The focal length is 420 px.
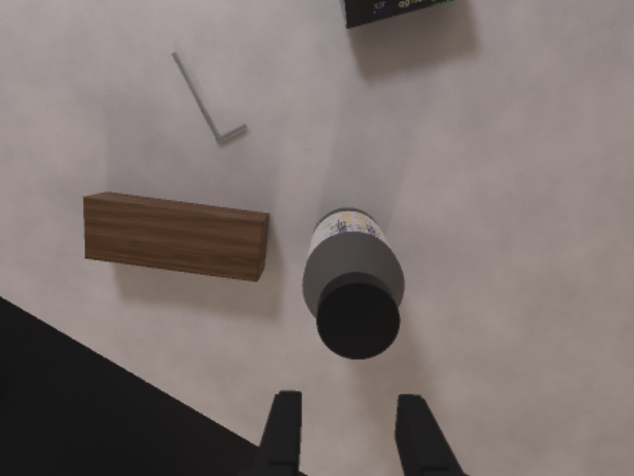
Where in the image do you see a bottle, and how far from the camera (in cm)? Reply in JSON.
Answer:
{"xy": [354, 295], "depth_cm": 14.6}

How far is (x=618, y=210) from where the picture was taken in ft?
0.856

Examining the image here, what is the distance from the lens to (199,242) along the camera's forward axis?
0.806 ft

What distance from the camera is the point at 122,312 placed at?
11.34 inches

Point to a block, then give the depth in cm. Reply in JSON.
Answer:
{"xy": [176, 235], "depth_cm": 24.5}

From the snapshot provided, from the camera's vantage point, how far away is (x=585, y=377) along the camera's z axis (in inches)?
11.24

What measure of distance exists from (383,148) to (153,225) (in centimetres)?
14.5

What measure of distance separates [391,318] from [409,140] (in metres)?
0.143

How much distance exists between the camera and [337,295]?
14.6 centimetres

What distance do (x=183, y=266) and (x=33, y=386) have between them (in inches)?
59.07

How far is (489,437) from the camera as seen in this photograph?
0.980ft

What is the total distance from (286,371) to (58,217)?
0.186 m

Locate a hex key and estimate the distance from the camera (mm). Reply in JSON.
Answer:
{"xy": [201, 105], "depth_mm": 254}

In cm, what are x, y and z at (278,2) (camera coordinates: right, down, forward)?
(-2.2, -13.1, 24.4)

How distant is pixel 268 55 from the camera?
0.250 m

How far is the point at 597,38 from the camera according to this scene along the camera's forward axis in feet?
0.793

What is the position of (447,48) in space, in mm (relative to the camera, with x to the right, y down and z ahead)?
(74, -106, 246)
